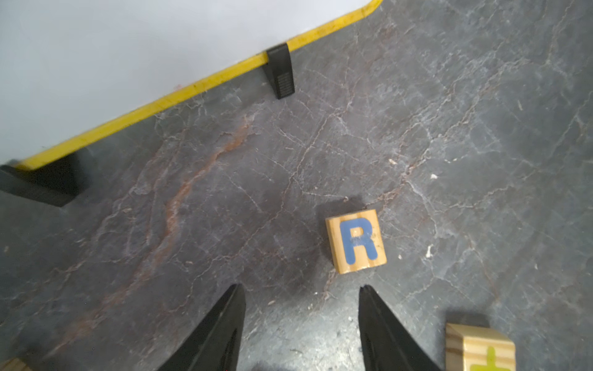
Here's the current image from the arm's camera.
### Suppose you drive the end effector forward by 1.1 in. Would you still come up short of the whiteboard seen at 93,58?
Yes.

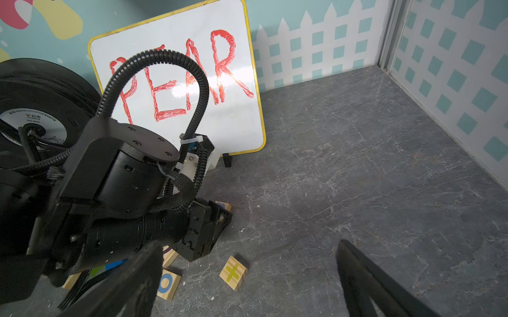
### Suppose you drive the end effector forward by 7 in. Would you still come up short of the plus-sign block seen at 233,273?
No.

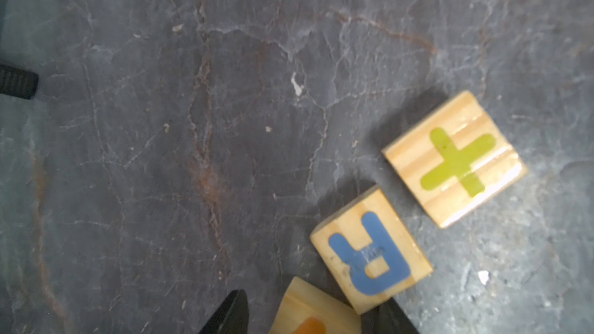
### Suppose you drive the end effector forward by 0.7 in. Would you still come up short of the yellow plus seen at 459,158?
No.

